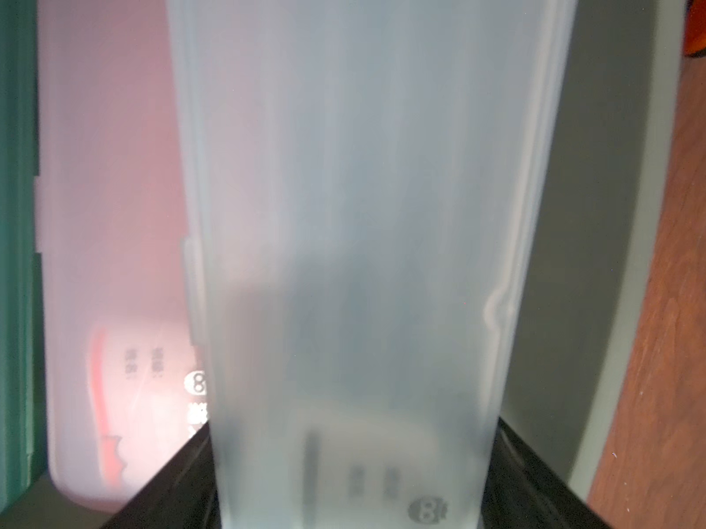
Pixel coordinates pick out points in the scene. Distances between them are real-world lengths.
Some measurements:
Question: How far apart, point to point, are pixel x=197, y=511 and pixel x=5, y=446?
Answer: 91 millimetres

Question: How far apart, point to point, are pixel x=591, y=302 and pixel x=690, y=368?
Answer: 172 millimetres

Question: How far apart, point to point, are pixel x=677, y=378 and pixel x=99, y=205?
Answer: 309 millimetres

Question: Out of pixel x=197, y=511 and pixel x=690, y=368, which one is the farther away?
Answer: Pixel x=690, y=368

Question: How far away from the viewer does pixel x=591, y=302 sit?
Answer: 86 millimetres

